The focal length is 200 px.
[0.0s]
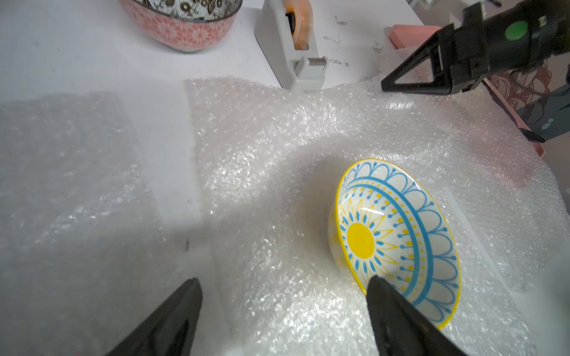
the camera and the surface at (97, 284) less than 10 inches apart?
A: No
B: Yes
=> B
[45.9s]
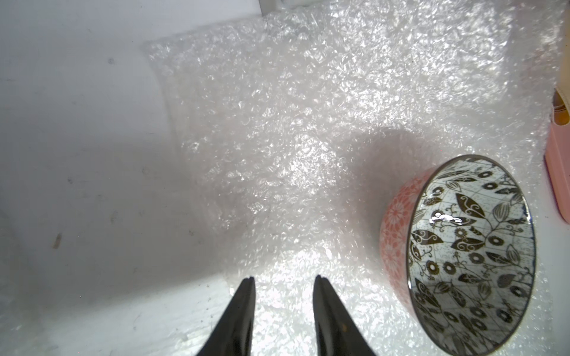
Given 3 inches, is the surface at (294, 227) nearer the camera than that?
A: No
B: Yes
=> A
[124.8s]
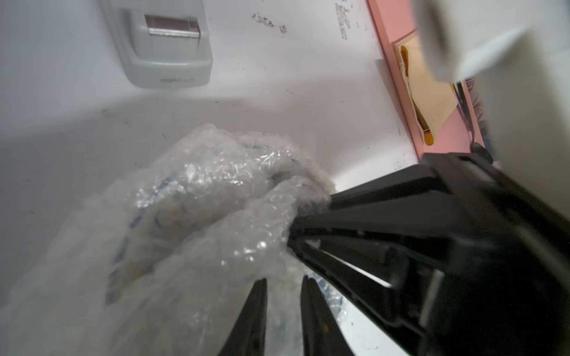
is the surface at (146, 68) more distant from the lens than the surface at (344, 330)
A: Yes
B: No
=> B
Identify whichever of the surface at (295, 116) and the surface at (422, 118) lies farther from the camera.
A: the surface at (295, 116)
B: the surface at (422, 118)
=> B
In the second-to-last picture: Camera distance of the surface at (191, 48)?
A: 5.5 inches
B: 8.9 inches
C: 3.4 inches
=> A
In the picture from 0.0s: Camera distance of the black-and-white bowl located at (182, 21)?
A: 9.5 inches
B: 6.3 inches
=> B
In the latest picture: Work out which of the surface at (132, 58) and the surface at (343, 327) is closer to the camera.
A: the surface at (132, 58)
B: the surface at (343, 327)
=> A
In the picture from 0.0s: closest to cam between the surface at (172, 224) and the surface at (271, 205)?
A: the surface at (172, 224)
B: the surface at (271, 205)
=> A
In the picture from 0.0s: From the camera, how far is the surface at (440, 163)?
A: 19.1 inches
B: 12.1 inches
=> B
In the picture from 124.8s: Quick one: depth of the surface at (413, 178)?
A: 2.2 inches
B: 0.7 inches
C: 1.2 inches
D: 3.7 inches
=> D
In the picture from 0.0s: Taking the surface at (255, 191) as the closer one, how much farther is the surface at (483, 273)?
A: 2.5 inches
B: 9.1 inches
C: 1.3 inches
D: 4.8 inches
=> A
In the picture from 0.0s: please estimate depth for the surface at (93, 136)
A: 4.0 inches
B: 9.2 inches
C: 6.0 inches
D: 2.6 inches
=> C
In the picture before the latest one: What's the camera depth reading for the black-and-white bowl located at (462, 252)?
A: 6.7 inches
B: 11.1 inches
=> A
